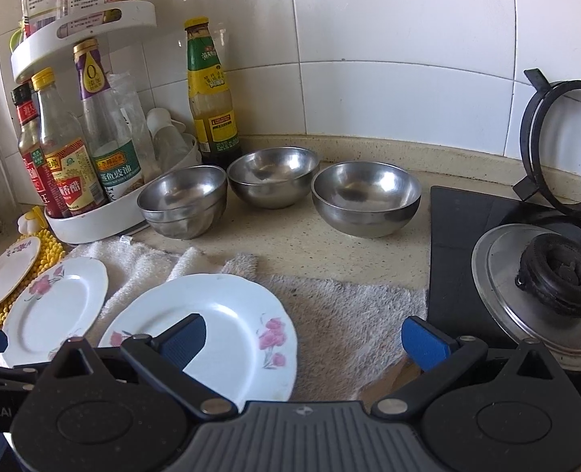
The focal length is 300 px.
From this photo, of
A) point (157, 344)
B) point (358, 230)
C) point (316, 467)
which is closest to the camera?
point (316, 467)

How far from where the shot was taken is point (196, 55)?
367mm

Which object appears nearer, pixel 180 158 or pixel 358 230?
pixel 358 230

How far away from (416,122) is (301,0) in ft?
0.815

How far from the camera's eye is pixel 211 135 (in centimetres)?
43.4

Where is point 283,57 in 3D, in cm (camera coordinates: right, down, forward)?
(-1.4, -27.3, 40.0)

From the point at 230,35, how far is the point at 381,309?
1.493 ft

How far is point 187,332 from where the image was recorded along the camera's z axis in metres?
0.107

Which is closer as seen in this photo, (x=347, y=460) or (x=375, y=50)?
(x=347, y=460)

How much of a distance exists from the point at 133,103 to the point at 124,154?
7.9 centimetres

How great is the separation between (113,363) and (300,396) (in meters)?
0.133

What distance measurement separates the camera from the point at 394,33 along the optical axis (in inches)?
12.68

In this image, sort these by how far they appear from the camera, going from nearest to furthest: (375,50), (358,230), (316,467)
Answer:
(316,467) → (358,230) → (375,50)

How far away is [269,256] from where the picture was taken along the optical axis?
0.976ft

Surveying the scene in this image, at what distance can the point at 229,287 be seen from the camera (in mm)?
239

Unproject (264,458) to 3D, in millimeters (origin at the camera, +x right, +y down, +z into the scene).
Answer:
(-5, 38, 41)

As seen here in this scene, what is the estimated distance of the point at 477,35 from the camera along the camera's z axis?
274 mm

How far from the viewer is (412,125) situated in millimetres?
393

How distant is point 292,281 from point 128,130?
279 millimetres

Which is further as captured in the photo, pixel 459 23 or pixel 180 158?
pixel 180 158

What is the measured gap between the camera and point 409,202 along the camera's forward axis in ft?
0.842

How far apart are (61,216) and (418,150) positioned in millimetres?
531

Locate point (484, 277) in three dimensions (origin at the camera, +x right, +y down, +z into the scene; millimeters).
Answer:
(171, 35, 224)
